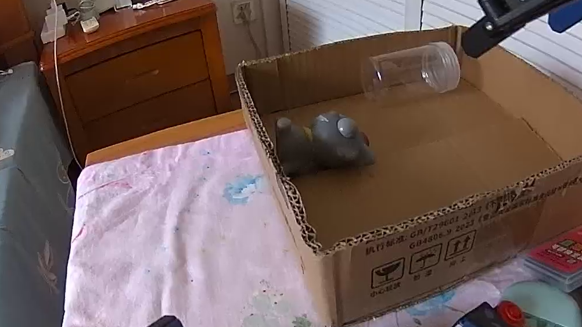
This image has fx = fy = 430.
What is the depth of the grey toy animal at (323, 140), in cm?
32.6
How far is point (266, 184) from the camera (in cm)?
36.5
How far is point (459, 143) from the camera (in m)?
0.361
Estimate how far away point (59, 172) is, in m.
0.841
